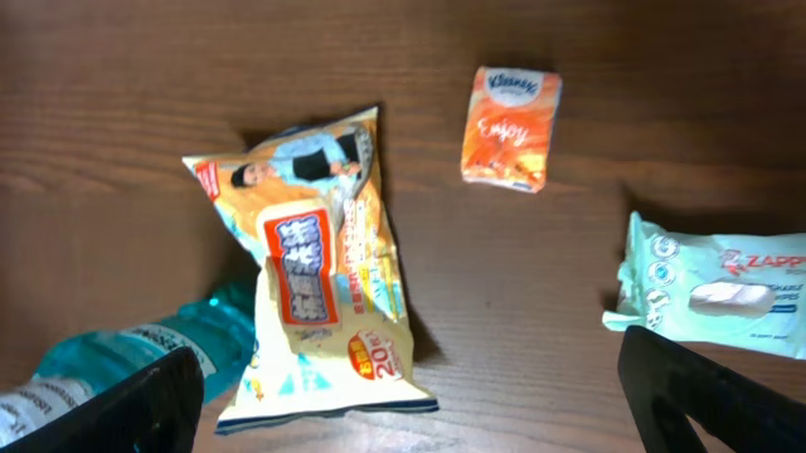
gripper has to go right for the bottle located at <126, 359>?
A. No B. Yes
A
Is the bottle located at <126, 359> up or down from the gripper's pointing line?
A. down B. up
A
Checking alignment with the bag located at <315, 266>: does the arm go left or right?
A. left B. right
A
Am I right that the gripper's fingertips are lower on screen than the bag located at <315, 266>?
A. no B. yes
B
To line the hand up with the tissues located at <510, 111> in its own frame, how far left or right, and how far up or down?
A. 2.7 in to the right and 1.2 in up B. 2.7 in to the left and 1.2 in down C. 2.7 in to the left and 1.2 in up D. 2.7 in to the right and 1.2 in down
A
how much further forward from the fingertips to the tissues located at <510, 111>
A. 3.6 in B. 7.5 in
B
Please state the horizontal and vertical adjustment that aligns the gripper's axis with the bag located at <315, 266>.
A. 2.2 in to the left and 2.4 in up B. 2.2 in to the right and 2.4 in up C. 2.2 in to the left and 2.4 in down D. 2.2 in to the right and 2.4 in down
C
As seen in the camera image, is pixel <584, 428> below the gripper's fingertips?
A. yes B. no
A
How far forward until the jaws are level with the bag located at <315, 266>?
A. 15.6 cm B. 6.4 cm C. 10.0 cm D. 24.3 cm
A
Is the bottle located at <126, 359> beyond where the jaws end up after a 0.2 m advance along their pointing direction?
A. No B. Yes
A
